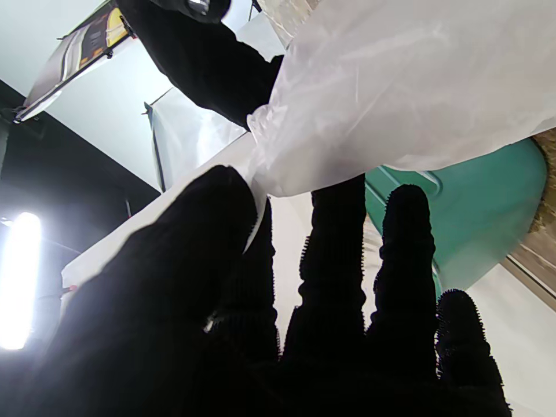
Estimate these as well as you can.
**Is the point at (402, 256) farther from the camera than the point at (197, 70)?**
Nope.

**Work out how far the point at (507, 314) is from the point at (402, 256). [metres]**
0.550 m.

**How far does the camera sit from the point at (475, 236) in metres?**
0.274 m.

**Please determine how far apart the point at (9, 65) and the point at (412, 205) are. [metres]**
3.899 m.

